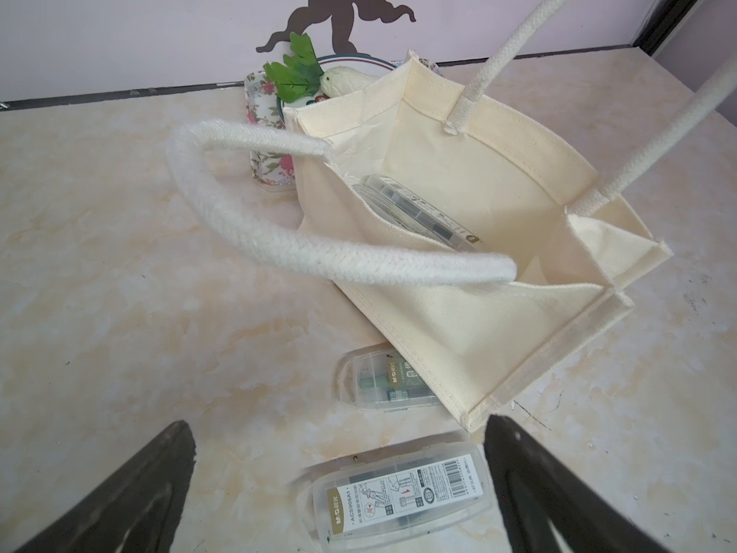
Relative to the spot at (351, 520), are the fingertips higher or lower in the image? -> Higher
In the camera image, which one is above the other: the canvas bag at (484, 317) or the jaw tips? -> The canvas bag at (484, 317)
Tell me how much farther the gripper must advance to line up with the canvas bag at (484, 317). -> 8.3 centimetres
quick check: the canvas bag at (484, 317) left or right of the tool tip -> Right
